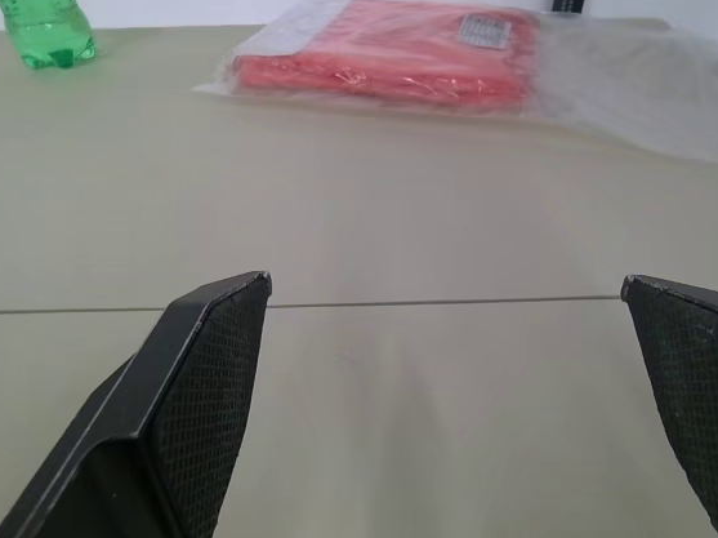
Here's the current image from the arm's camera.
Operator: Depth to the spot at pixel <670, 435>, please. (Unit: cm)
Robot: 8.3 cm.
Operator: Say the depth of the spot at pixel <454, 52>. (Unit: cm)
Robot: 38.8 cm.
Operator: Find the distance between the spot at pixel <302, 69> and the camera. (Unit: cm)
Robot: 37.2 cm.
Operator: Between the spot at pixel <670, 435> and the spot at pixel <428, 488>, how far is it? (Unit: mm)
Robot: 82 mm.
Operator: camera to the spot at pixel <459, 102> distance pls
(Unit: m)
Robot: 0.359 m.
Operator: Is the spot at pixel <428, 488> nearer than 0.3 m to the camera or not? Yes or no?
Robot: Yes.
